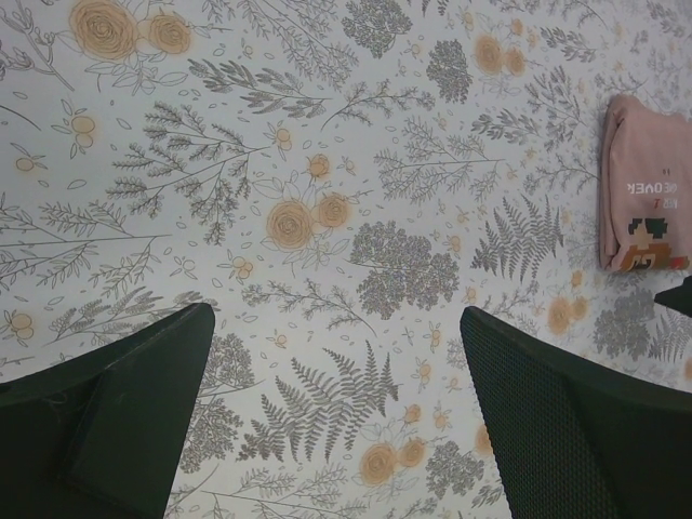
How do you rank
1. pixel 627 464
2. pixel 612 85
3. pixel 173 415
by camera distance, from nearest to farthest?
pixel 627 464, pixel 173 415, pixel 612 85

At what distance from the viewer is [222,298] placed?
1.050 ft

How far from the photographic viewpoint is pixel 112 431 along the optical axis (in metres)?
0.09

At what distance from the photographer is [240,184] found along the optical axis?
0.32 meters

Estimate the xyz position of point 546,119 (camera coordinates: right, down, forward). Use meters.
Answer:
(0.243, -0.167, 0.488)

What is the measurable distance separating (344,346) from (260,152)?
0.18 m

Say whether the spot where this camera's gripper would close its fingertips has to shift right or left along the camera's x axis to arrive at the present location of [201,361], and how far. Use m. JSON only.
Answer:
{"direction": "left", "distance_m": 0.044}

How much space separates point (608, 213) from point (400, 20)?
1.190ft

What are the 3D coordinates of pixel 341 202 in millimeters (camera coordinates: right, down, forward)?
(3, -52, 365)

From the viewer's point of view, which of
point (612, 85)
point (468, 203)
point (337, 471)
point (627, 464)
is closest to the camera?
point (627, 464)

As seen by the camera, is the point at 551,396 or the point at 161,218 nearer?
the point at 551,396

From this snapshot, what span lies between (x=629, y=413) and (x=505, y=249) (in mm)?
426

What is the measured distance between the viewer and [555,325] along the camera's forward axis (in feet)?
1.68

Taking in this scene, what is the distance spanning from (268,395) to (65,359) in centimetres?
14.6

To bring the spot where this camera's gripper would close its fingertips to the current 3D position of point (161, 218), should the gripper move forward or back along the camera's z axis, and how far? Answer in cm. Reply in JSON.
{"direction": "forward", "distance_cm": 14.8}

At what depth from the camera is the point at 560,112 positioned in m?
0.50

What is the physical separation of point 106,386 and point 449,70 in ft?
1.39

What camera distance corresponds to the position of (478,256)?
1.461 feet

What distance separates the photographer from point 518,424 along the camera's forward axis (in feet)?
0.33

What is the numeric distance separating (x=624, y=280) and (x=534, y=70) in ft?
1.04

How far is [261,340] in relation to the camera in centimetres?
33.6

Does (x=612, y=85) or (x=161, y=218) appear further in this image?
(x=612, y=85)

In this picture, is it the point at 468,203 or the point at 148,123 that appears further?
the point at 468,203

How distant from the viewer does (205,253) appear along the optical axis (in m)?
0.31

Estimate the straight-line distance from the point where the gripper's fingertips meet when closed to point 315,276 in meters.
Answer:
0.21

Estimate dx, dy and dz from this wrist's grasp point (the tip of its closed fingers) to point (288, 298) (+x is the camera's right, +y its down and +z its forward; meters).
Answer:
(-0.039, 0.011, 0.196)

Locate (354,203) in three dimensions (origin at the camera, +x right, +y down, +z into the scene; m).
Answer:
(0.014, -0.052, 0.371)
